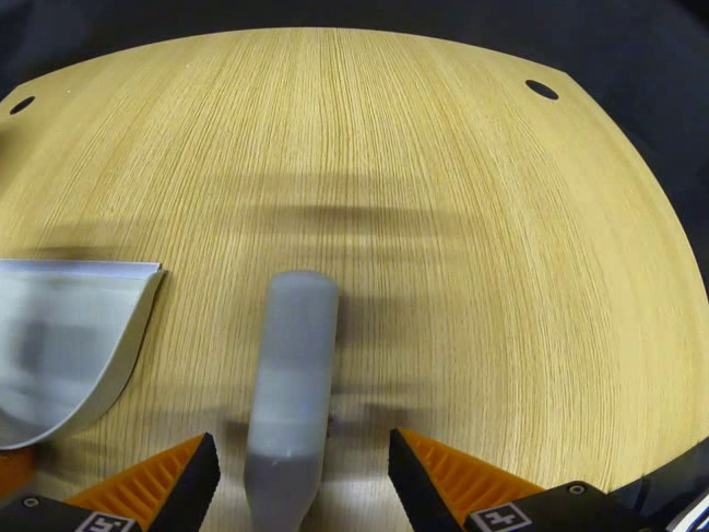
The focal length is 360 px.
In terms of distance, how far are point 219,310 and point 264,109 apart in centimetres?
22.1

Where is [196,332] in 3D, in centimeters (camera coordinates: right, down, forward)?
(-9.1, 4.4, 18.4)

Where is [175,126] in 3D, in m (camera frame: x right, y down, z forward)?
(-0.159, -0.153, 0.271)

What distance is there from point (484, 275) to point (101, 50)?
68.1 centimetres

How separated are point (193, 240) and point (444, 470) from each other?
0.206 metres

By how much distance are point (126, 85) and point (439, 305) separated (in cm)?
44.6

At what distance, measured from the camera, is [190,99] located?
0.968ft

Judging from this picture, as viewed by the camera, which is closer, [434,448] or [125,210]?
[434,448]

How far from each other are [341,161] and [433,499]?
0.832 ft

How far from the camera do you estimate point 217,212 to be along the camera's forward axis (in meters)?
0.226

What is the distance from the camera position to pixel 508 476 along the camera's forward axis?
0.093m

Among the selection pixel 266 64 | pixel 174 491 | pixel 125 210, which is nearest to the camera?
pixel 174 491

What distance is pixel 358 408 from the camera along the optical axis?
0.178 meters

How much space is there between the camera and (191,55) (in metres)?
0.354

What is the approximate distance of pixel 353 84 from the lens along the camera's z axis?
33.0 centimetres

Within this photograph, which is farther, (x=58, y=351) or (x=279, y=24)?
(x=279, y=24)

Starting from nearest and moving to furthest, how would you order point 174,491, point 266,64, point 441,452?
point 174,491
point 441,452
point 266,64

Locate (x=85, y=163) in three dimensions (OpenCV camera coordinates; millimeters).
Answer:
(-241, -116, 240)

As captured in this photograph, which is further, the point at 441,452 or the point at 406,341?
the point at 406,341

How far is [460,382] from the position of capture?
19.2 cm

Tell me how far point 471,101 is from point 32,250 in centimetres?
46.7

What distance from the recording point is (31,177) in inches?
8.98

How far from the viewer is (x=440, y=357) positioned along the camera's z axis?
0.651ft
